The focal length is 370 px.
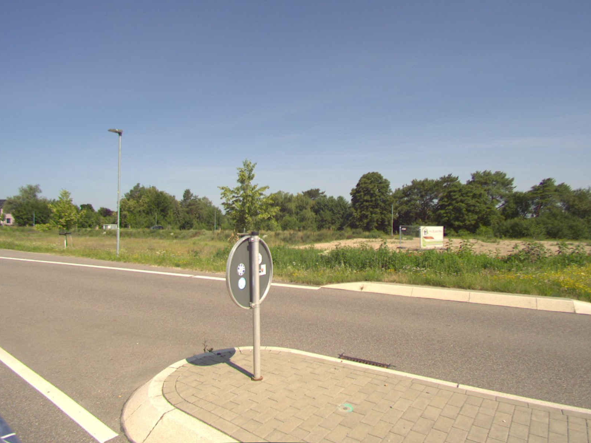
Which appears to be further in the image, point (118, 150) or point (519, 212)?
point (519, 212)

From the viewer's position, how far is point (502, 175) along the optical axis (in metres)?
80.3

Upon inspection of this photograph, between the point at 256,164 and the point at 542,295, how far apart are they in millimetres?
9404

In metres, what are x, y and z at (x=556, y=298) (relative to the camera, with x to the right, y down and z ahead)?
(4.31, 1.25, 6.45)

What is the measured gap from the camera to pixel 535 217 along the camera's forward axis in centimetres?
6263

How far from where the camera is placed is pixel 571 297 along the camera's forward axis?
691 centimetres

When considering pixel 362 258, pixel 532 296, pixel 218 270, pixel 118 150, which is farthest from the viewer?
pixel 362 258

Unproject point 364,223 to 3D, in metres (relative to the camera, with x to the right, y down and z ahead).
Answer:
(13.54, 0.29, 74.84)

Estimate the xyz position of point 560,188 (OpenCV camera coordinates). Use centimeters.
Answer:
(4668, -569, 6853)

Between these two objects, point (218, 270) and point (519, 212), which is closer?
point (218, 270)

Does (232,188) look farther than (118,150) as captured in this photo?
No

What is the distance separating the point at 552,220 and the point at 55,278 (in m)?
68.1

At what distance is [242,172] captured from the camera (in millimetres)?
13112

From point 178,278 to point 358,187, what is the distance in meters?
69.7

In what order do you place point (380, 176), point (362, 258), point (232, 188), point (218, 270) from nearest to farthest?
point (218, 270) < point (232, 188) < point (362, 258) < point (380, 176)

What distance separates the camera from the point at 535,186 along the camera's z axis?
2718 inches

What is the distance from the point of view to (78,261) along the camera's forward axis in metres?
14.0

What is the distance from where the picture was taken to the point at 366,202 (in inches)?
3054

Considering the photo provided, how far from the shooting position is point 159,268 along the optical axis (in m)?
11.8

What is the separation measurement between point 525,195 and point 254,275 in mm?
71886

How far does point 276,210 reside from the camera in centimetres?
1285

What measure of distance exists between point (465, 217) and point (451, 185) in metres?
6.73

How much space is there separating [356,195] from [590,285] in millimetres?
70225
